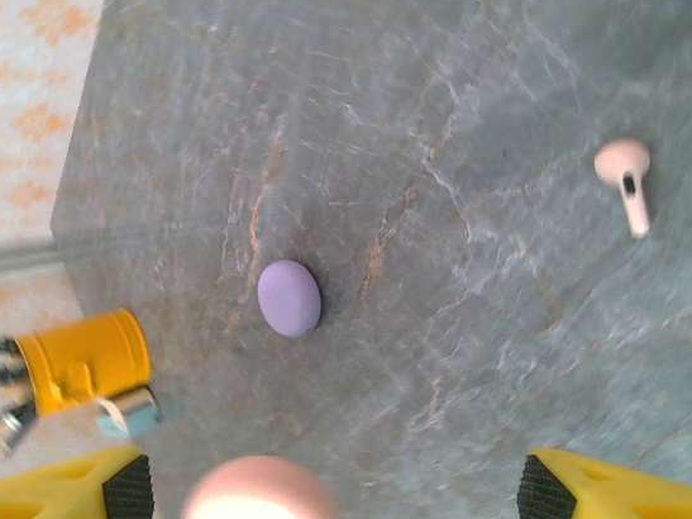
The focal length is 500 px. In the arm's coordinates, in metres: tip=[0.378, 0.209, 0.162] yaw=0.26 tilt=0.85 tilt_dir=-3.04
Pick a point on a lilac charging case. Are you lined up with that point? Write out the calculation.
Lilac charging case: pixel (289, 298)
Spot straight below the gripper: (621, 293)
Offset right in the image ≈ -0.172 m
Offset up in the image ≈ -0.042 m
Image right, in the arm's axes = (cos(yaw), sin(yaw)) = (cos(0.26), sin(0.26)) = (0.966, 0.257)
Image up, in the arm's axes = (-sin(yaw), cos(yaw)) = (-0.257, 0.966)
Move = offset right × image right + offset up × image up = -0.172 × (0.966, 0.257) + (-0.042) × (-0.257, 0.966) = (-0.155, -0.085) m
New position = tip + move = (0.378, 0.209) + (-0.155, -0.085) = (0.223, 0.124) m
Distance to move = √((-0.155)² + (-0.085)²) = 0.177 m
Lined up (within 0.02 m)? 0.177 ≥ 0.02, so no
